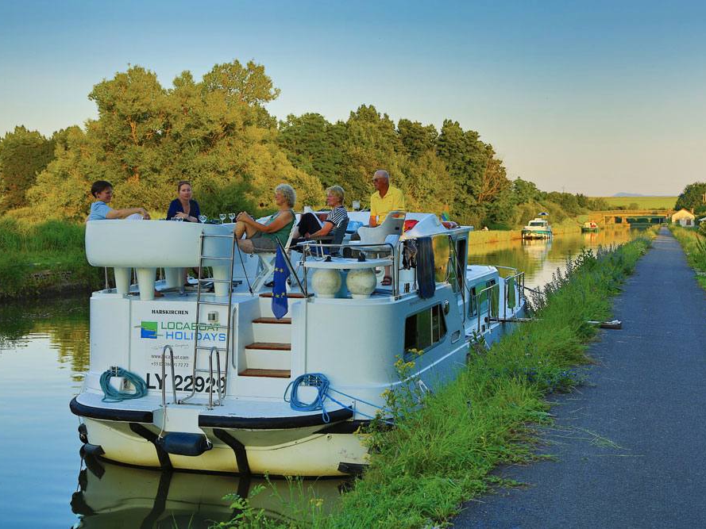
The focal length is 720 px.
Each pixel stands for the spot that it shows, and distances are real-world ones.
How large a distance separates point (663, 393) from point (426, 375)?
2.56 m

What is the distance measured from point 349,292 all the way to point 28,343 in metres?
10.6

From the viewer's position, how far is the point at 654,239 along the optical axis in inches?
2635

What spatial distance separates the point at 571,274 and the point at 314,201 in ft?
108

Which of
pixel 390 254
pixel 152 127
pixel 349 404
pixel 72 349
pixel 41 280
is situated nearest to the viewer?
pixel 349 404

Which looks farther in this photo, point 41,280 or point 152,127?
point 152,127

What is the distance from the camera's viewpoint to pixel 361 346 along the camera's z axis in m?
7.05

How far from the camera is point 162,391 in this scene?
715 cm

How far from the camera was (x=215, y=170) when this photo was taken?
42.1 meters

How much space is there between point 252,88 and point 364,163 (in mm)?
12062

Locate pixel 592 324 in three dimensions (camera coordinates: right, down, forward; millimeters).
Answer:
(3792, 954, 11339)

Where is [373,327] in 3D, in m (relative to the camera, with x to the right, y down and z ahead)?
(0.20, 0.62, 7.08)

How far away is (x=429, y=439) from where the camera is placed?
5.89 metres

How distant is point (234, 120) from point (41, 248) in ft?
58.9

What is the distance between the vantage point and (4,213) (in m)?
57.6

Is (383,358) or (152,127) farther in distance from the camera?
(152,127)

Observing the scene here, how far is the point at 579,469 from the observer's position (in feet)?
17.8

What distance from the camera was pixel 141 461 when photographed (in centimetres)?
774

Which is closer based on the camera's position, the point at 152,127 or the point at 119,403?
the point at 119,403

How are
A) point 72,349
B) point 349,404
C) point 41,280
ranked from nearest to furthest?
point 349,404 → point 72,349 → point 41,280

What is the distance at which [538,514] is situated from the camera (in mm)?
4675

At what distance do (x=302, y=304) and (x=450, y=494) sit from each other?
108 inches

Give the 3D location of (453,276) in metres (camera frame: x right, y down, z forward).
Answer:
(1.39, 0.16, 9.95)
